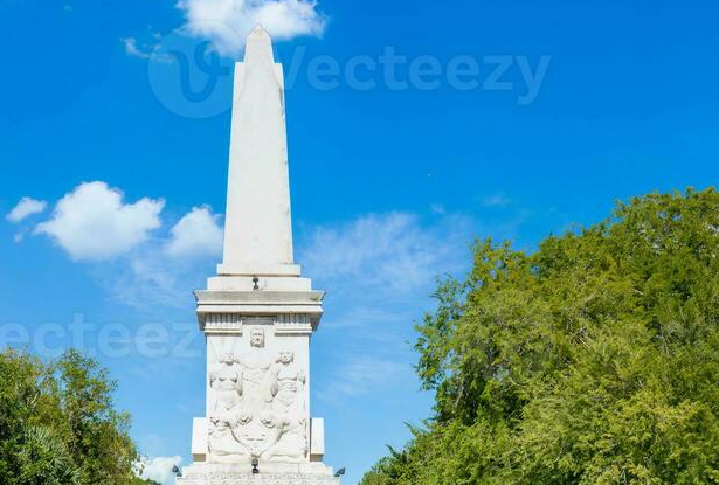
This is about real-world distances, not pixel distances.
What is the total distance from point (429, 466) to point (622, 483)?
511 inches

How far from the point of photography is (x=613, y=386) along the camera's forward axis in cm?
3720

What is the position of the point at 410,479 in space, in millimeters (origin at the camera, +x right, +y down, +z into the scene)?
(2775, 12771, 64210)

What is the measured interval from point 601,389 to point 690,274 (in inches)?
362

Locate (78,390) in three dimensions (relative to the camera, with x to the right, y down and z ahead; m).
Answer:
(-14.78, 7.77, 62.07)

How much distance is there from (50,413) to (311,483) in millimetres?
44343

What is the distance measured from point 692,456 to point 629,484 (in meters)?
1.90

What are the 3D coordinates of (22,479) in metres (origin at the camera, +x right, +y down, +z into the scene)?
(-14.29, 10.02, 49.47)

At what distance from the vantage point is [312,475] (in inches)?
726

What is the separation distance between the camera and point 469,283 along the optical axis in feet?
157

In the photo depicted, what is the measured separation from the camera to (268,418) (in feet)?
61.9

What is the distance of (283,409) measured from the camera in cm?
1897

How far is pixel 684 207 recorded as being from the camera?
47227 mm

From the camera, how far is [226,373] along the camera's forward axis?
19.1 meters

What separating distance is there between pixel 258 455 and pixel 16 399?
33.5 m

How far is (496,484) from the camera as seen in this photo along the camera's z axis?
39.8 m

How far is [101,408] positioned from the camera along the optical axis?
63.2 metres

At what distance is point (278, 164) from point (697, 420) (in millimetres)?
19143
